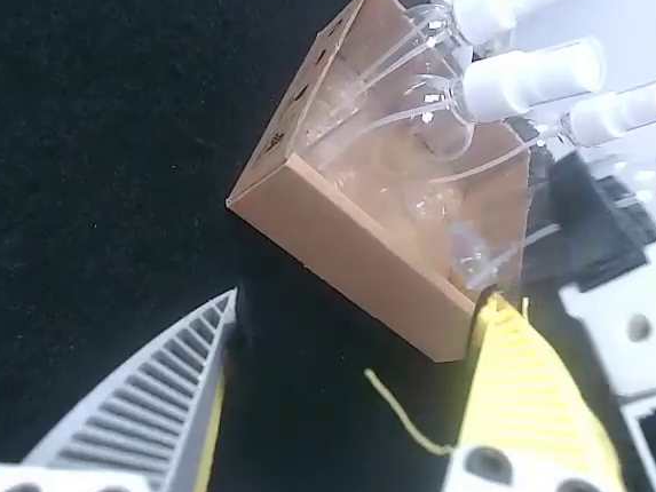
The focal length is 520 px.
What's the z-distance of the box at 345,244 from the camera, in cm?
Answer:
Close to 23.5 cm.
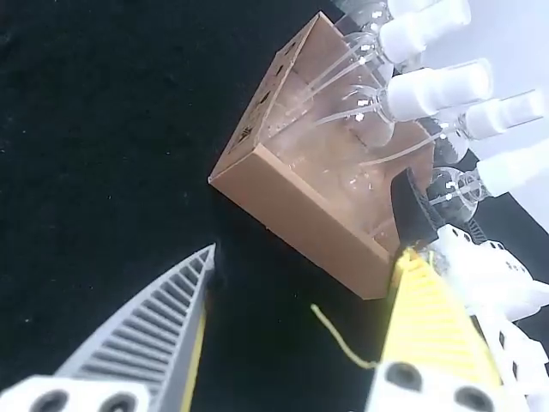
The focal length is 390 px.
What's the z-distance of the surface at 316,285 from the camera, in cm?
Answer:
Close to 27.1 cm.
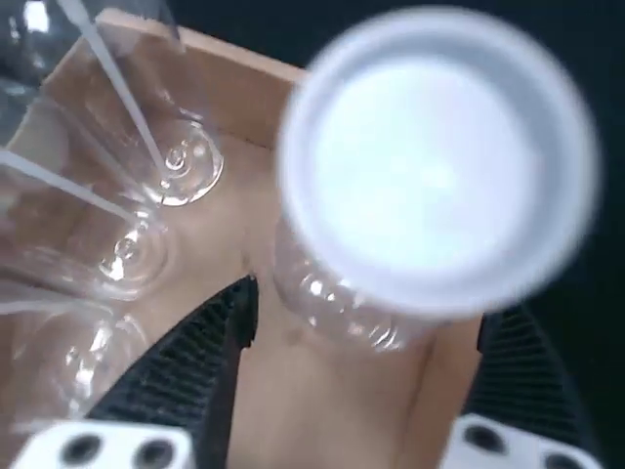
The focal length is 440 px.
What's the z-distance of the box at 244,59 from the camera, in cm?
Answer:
Close to 15.1 cm.
